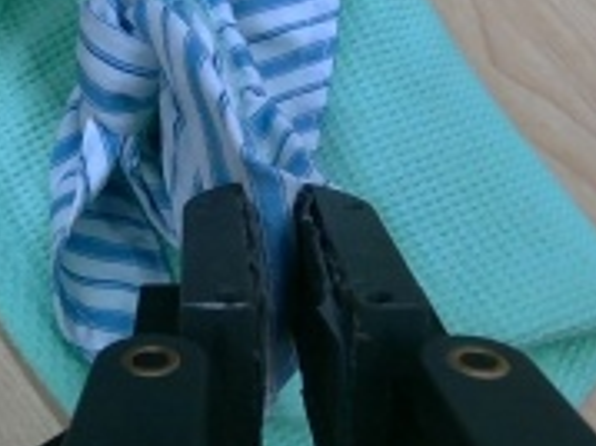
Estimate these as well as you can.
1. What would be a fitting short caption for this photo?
Gripper pinching a striped cloth
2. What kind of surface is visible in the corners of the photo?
Light wood-grain surface
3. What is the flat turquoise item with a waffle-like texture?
A cloth or mat
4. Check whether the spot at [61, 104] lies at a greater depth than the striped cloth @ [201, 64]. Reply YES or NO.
YES
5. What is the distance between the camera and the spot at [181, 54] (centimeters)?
9.5 centimeters
